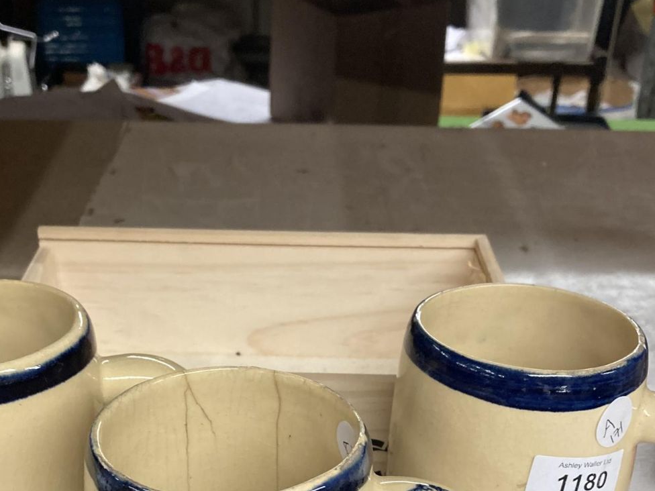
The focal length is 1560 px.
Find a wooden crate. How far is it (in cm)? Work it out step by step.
Pixel: (261, 298)
Edges: (25, 275), (500, 278)
Apparent size = sqrt((500 - 25)^2 + (278 - 275)^2) = 475 px
Physical size ≈ 29.6 cm
Distance = focal length * physical size / apparent size = 1560 * 29.6 / 475 = 97.2 cm
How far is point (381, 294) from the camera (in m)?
0.977
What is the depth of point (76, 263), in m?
0.968
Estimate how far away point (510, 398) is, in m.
0.654
